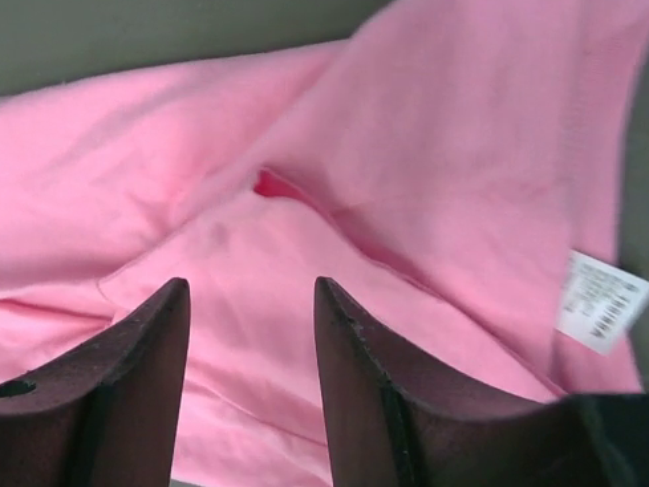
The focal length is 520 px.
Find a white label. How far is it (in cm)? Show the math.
Pixel: (607, 300)
Opposite edges: (584, 343), (616, 266)
Apparent size = √((616 - 584)² + (343 - 266)²) = 83 px
Real size ≈ 3.1 cm
Depth = focal length × real size / apparent size = 520 × 3.1 / 83 = 19.4 cm
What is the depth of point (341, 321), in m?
0.11
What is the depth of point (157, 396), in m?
0.10
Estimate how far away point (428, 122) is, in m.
0.17
